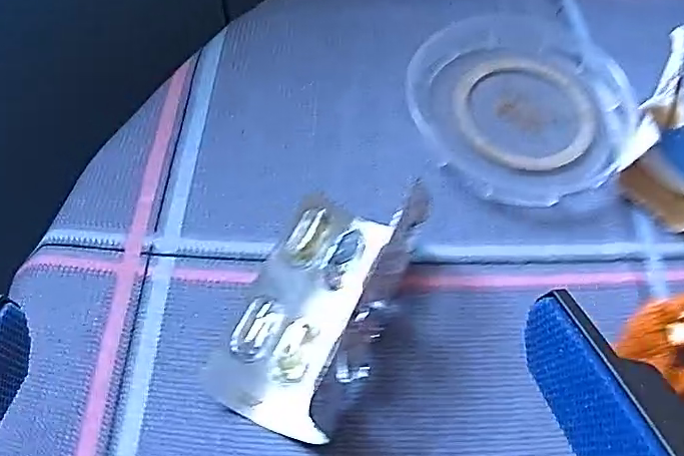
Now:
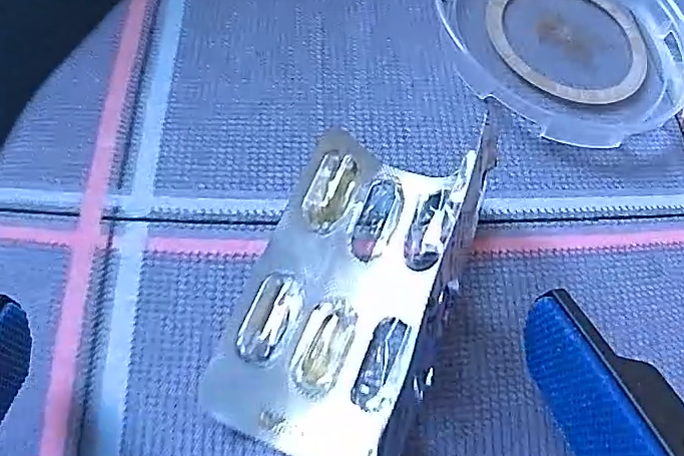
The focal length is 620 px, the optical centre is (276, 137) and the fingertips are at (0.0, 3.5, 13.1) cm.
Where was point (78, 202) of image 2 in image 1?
[124, 241]
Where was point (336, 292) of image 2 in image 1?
[307, 311]
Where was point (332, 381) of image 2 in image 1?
[300, 375]
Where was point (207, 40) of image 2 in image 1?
[228, 116]
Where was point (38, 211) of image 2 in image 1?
[93, 247]
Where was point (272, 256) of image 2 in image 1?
[261, 284]
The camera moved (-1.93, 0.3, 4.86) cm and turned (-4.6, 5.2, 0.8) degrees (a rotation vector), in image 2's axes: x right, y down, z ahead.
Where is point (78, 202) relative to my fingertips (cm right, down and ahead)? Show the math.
Same point in image 1: (124, 241)
Lens distortion: too large to triangulate
Depth: about 14.8 cm
Right of the camera: about -4.9 cm
Down from the camera: about 1.6 cm
From the fingertips = (right, down, depth) - fingertips = (-4.9, 1.6, 14.8) - (0.0, 3.5, 13.1) = (-4.9, -1.9, 1.7) cm
Between the fingers? no
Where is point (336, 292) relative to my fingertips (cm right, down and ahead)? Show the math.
Same point in image 1: (307, 311)
Lens distortion: small
With the camera's turn undone = (307, 311) rotated by (4.6, -5.2, -0.8) degrees = (253, 258)
Disparity in x = 253 - 336 = -83 px
Pixels from centre = 253 - 276 = -23 px
Depth = (focal length * move right - pixels from centre * move ahead) / disparity = (620 * (-1.93) - (-23) * 4.86) / (-83) = (-1196.6 - (-111.78)) / (-83) = -1084.82 / (-83) = 13.1 cm
Right of the camera = (x - centre x) * depth / focal length = (336 - 276) * 13.1 / 620 = 1.3 cm
Down from the camera = (y - centre y) * depth / focal length = (292 - 137) * 13.1 / 620 = 3.3 cm
From the fingertips = (right, down, depth) - fingertips = (1.3, 3.3, 13.1) - (0.0, 3.5, 13.1) = (1.3, -0.2, 0.0) cm
Between the fingers? yes
